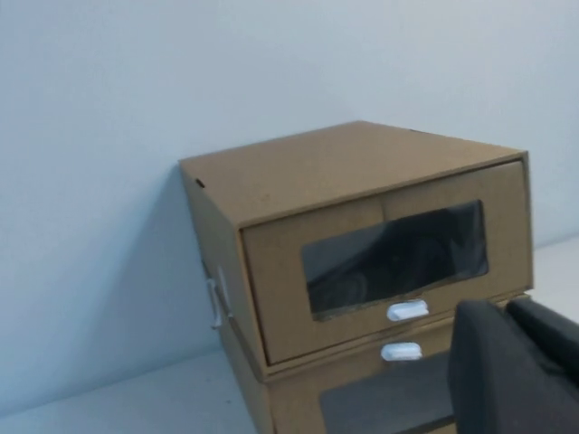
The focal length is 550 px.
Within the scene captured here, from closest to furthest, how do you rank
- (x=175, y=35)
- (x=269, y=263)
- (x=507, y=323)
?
(x=507, y=323) < (x=269, y=263) < (x=175, y=35)

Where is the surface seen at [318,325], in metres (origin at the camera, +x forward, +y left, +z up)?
(0.391, -0.025, -0.072)

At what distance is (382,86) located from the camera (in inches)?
22.59

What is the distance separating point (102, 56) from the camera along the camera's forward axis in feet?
1.61

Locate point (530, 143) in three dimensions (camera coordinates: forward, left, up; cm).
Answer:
(64.5, -28.8, 9.4)

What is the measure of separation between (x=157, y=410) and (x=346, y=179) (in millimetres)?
290

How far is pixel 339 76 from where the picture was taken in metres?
0.56

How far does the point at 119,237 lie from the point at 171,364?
15.3 centimetres

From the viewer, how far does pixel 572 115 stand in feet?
2.14

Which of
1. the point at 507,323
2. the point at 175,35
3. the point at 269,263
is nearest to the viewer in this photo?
the point at 507,323

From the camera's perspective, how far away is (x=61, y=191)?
51.5cm

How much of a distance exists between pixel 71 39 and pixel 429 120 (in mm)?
367

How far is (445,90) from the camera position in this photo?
596 millimetres

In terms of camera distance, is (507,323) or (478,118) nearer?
(507,323)

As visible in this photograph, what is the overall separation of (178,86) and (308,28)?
0.454 ft

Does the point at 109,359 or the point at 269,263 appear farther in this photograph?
the point at 109,359

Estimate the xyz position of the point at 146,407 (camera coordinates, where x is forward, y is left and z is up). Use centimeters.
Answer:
(52.5, 13.1, -17.5)

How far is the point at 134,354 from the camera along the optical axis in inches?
22.76

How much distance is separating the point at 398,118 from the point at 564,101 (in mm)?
212

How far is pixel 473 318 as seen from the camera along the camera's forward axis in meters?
0.11

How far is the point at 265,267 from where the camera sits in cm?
36.7

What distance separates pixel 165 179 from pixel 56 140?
0.335ft

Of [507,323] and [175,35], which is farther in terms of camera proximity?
[175,35]
